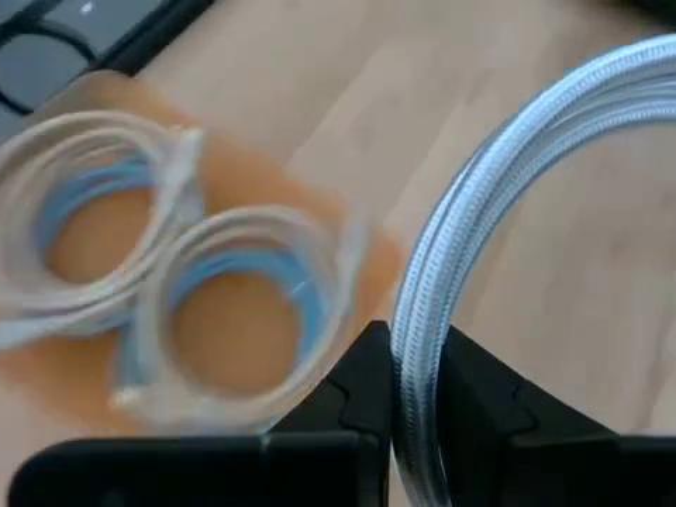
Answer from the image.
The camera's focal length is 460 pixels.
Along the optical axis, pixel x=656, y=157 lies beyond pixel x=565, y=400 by 9.6 centimetres.
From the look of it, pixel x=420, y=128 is 40.8 centimetres from the camera.
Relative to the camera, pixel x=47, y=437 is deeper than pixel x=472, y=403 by 22.5 centimetres.
